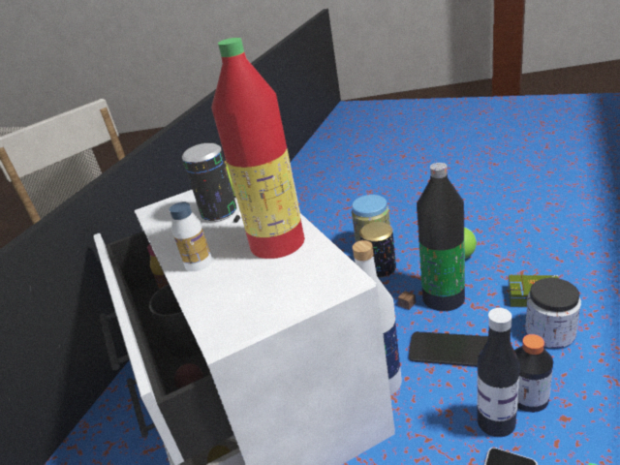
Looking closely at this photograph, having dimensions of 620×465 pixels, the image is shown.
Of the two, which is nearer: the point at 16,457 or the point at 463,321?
the point at 16,457

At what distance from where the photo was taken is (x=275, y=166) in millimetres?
739

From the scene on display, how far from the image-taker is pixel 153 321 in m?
0.97

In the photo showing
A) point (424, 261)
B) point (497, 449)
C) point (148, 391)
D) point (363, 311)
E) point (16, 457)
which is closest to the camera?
point (148, 391)

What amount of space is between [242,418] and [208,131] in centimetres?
83.9

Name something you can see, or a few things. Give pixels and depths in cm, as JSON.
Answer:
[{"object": "jar", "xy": [553, 311], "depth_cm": 93.6}, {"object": "bottle", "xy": [442, 242], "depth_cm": 101.5}, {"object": "can", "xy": [381, 246], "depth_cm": 118.3}]

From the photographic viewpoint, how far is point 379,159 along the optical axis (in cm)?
174.1

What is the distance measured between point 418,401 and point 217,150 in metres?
0.55

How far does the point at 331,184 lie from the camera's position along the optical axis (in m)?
1.65

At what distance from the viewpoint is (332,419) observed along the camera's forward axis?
799 millimetres

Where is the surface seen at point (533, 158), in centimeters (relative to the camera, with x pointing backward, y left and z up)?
(-158.1, -65.4, 21.7)

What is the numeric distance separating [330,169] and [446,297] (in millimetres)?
762

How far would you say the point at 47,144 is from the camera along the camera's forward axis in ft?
6.28

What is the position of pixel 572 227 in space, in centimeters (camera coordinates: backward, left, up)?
(-127.5, -61.9, 1.3)

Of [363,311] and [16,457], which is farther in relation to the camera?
[16,457]

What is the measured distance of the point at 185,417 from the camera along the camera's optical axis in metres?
0.69

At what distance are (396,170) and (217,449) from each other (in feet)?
3.43

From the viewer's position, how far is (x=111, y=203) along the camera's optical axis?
3.495 feet
